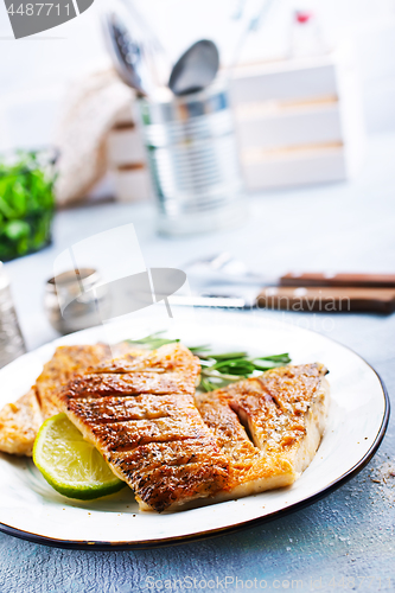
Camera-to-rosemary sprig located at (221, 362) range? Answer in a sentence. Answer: The camera is separated from the rosemary sprig located at (221, 362) by 55 cm.
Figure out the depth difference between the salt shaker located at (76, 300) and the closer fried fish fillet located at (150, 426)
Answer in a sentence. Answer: Measured from the camera, the salt shaker located at (76, 300) sits behind the fried fish fillet located at (150, 426) by 18 cm.
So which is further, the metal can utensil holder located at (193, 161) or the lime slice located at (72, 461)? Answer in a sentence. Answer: As for the metal can utensil holder located at (193, 161) and the lime slice located at (72, 461), the farther away is the metal can utensil holder.
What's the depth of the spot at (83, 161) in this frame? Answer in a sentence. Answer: The range from the camera to the spot at (83, 161) is 98 cm.
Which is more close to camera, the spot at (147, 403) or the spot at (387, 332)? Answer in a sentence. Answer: Out of the spot at (147, 403) and the spot at (387, 332), closest to the camera is the spot at (147, 403).
